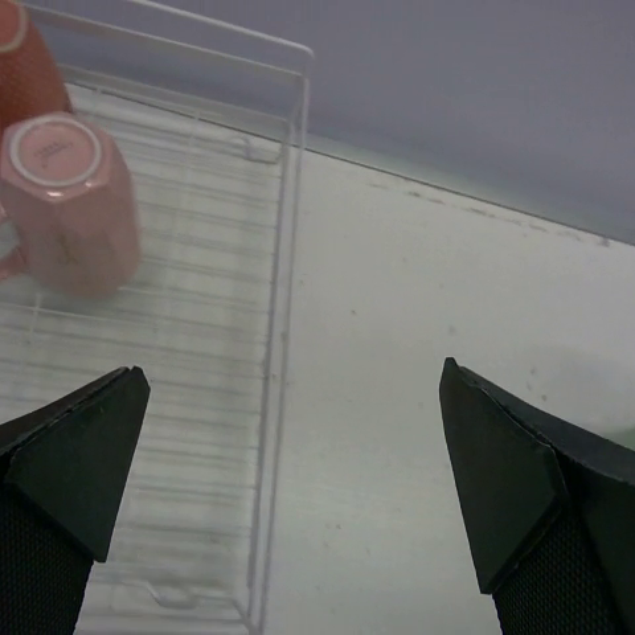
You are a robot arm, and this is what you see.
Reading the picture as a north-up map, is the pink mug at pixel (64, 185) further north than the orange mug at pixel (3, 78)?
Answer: no
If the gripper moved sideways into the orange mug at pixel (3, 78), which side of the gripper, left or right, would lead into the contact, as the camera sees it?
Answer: left
